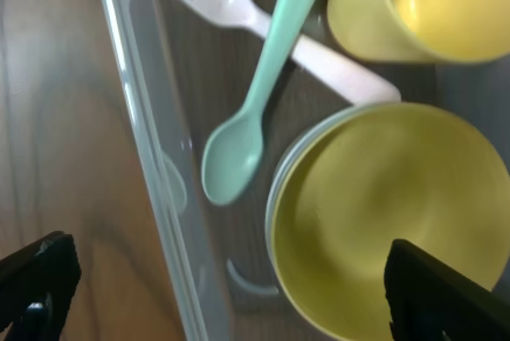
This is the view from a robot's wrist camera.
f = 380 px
how far forward must the claw go to be level with the green spoon
Use cm. Reply in plain English. -> Looks like 13.3 cm.
What's the spacing between the jaw tips and the yellow bowl near <391, 175> in cm? Reply in plain English. -> 15.7 cm, roughly.
how far left-right is the green spoon relative to the hand
Use cm. Reply in plain English. -> Best guess: 0.4 cm to the right.
